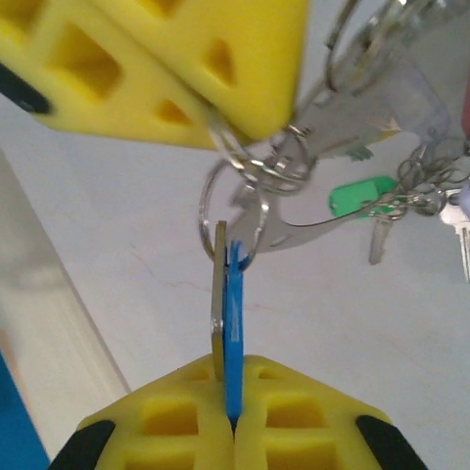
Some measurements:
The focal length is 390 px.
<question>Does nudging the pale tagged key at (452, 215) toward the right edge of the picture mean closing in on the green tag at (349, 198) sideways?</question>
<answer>no</answer>
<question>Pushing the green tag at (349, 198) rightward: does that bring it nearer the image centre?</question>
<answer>no</answer>
